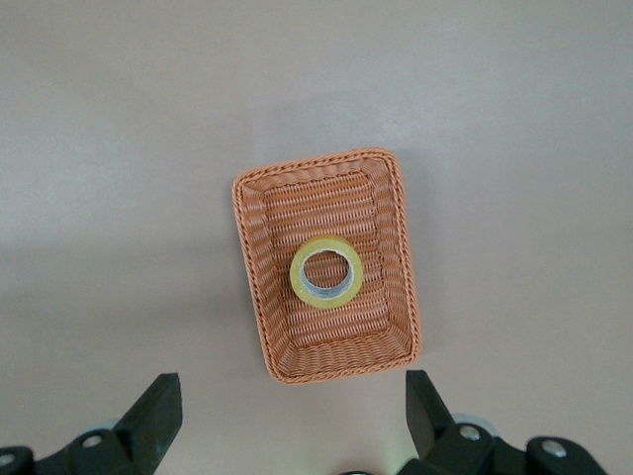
Question: Along the approach direction, how far must the gripper still advance to reach the tape near 321,297? Answer in cm. Return JSON.
Answer: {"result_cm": 42.3}

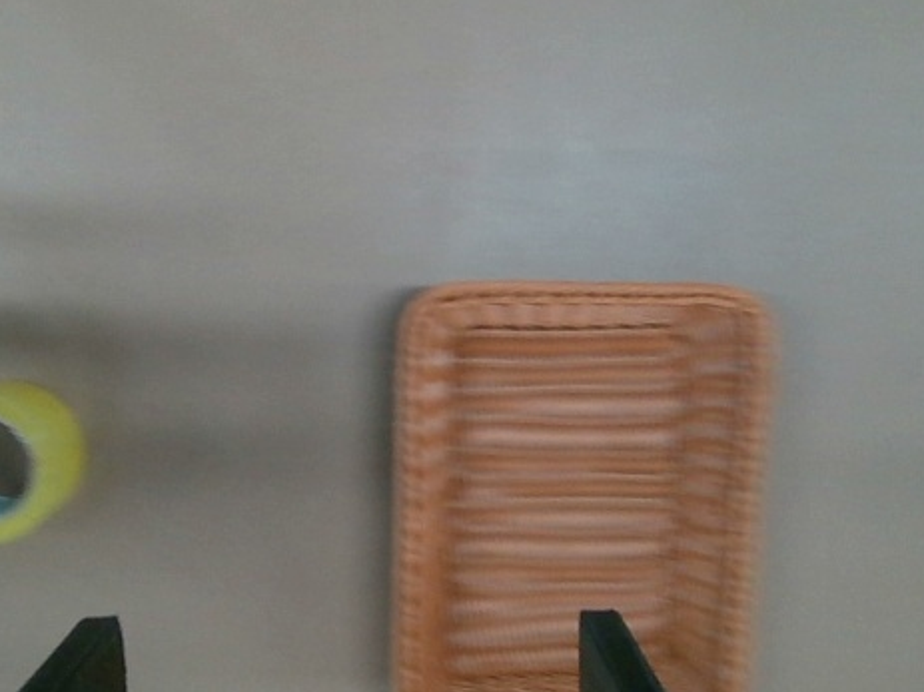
Question: Along the approach direction, how far must the gripper still advance to reach the tape near 32,457? Answer in cm. Return JSON.
Answer: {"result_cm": 35.5}

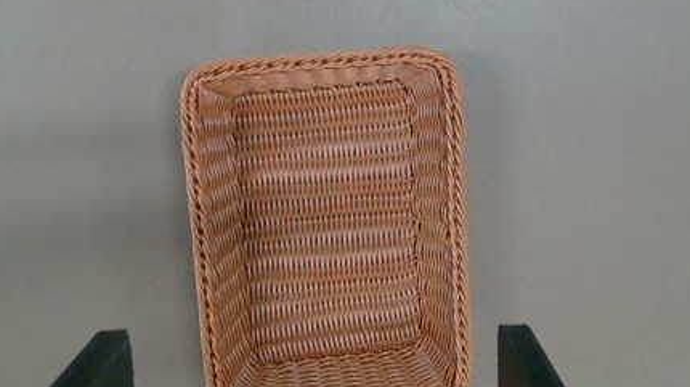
Question: Along the approach direction, how far must the gripper still advance to reach the basket near 326,156? Answer in cm. Return JSON.
Answer: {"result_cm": 43.9}

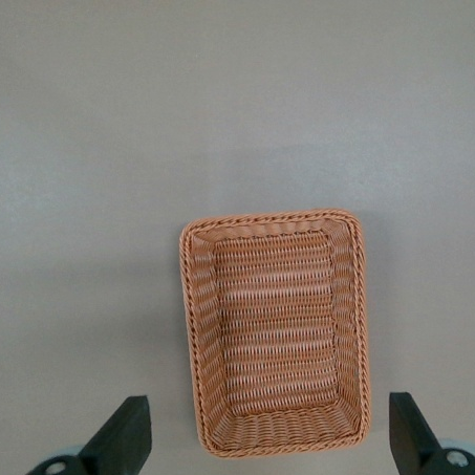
Question: Along the approach direction, how far must the gripper still advance to reach the basket near 275,280? Answer in cm. Return JSON.
Answer: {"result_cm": 43.8}

